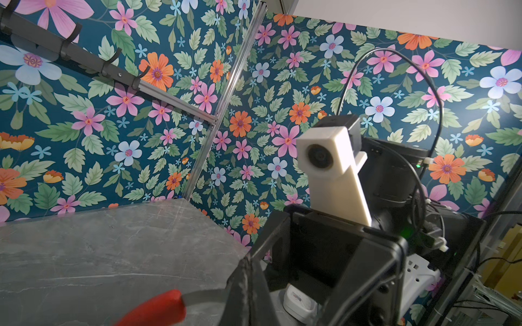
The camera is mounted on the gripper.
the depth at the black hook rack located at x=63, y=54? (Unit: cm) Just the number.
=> 37.2
